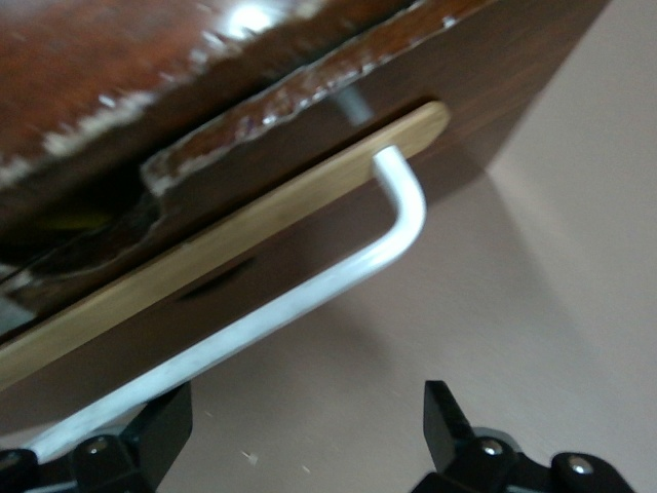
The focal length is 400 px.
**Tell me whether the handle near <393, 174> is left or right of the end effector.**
right

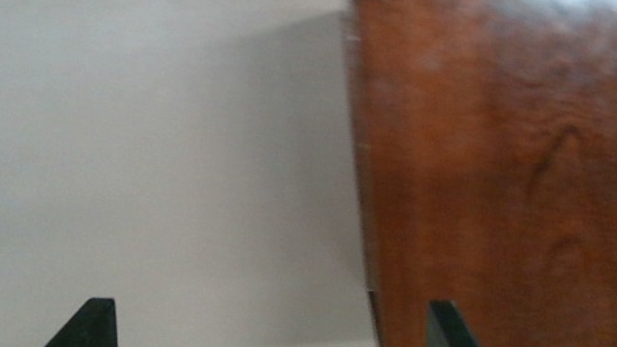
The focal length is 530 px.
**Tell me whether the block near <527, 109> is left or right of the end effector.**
right

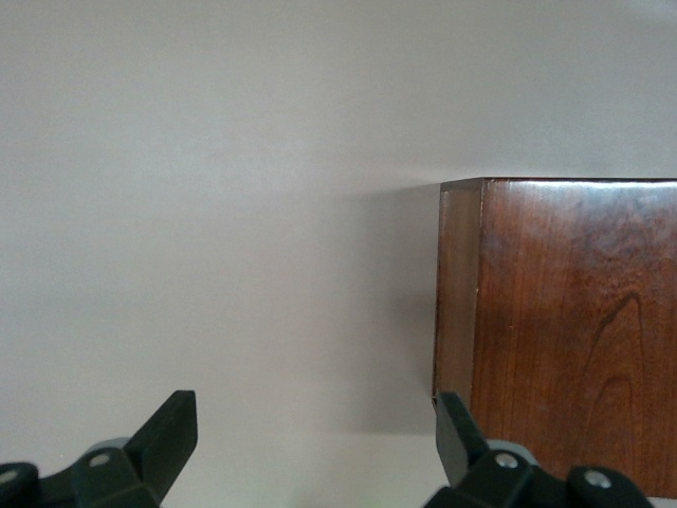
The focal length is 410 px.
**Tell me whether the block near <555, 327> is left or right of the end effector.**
right

